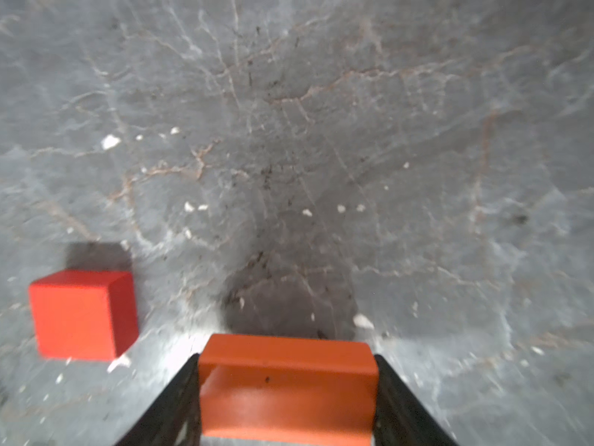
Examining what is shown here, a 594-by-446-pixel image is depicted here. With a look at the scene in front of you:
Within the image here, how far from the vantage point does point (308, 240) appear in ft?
0.332

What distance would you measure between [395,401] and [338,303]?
0.129 ft

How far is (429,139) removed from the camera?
3.73 inches

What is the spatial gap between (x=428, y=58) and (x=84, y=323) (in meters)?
0.155

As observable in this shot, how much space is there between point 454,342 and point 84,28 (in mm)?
185

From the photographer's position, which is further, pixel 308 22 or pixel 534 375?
pixel 534 375

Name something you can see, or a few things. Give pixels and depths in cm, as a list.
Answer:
- orange block [286, 401]: 8.2 cm

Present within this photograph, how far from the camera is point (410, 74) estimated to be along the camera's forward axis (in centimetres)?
9.1

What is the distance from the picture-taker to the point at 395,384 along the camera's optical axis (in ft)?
0.250

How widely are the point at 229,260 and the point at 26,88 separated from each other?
0.320 feet

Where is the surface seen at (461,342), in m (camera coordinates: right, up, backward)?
(0.070, -0.048, -0.109)

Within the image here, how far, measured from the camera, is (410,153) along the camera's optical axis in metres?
0.095

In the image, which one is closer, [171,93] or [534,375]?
[171,93]

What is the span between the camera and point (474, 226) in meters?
0.100

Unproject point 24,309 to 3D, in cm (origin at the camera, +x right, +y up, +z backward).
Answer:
(-12.1, -3.6, -10.6)

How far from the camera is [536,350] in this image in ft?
0.360

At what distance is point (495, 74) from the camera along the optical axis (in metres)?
0.091
